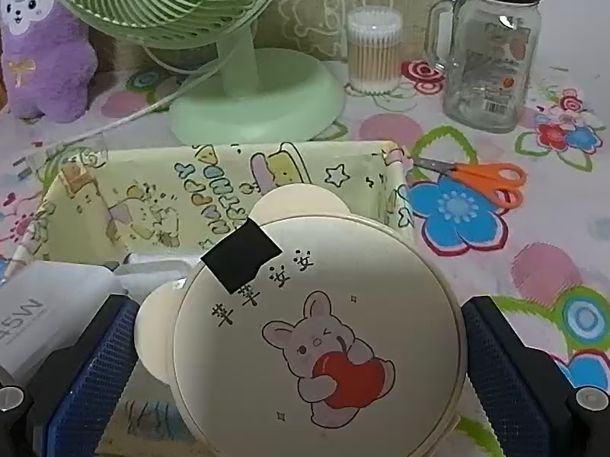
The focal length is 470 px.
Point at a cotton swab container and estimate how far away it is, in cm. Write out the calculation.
Position in the image: (374, 49)
Edges: (347, 50), (400, 50)
Size in pixels = 400 − 347 = 53 px
Physical size ≈ 5.1 cm
Distance from the camera = focal length × physical size / size in pixels = 470 × 5.1 / 53 = 45.2 cm
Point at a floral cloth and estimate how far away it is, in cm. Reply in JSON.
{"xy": [570, 267], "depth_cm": 28.7}
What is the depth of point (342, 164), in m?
0.255
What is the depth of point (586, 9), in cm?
45.3
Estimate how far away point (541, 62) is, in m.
0.496
